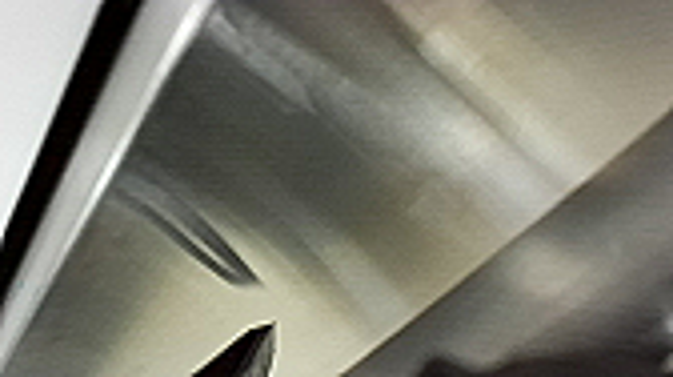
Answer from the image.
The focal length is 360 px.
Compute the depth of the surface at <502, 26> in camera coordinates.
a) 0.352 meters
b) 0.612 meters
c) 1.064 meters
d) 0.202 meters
d) 0.202 meters
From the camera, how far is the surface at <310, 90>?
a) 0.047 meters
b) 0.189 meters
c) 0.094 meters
b) 0.189 meters
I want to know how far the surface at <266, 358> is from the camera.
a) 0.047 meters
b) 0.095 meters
b) 0.095 meters
